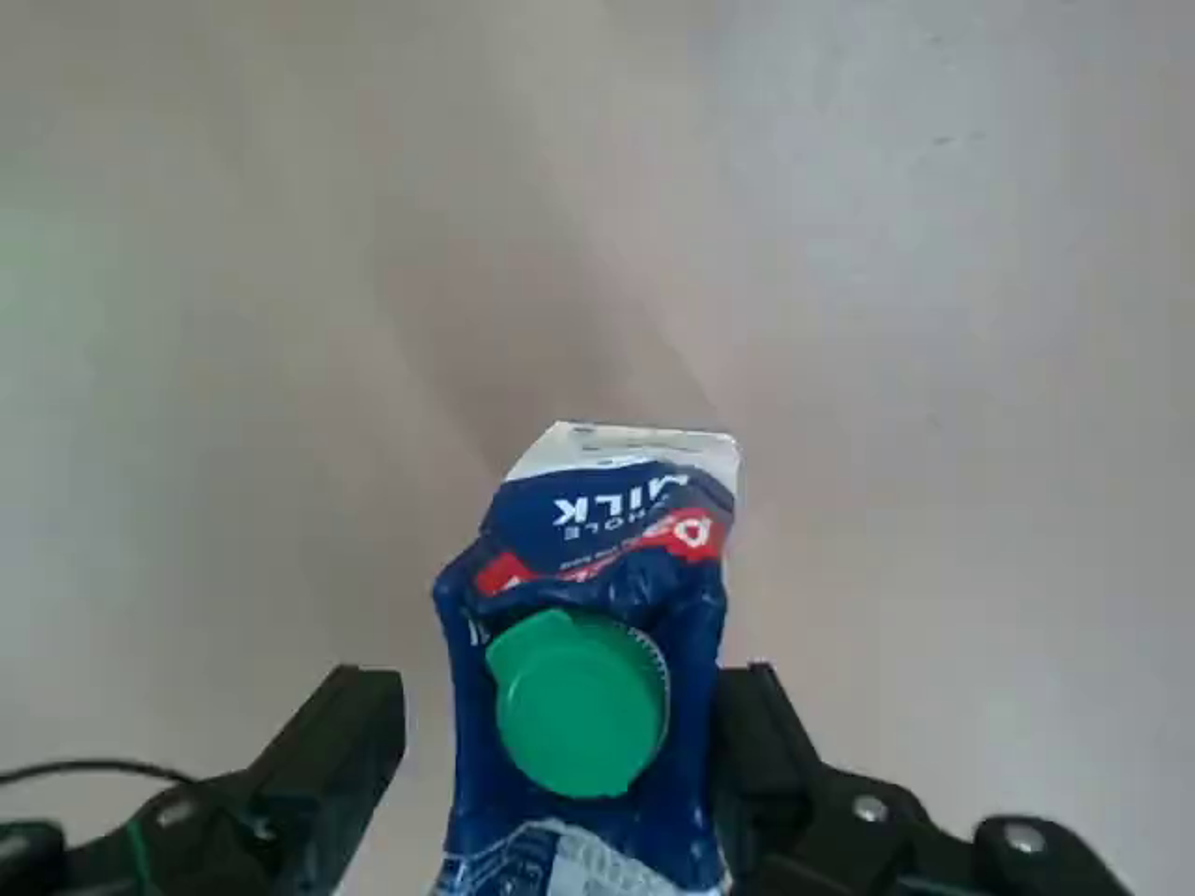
Depth to the teal-green cap located at (583, 680), please. A rough figure will do.
=> Roughly 5 inches
0.7 inches: is the teal-green cap located at (583, 680) wider than that? (yes/no)
=> Yes
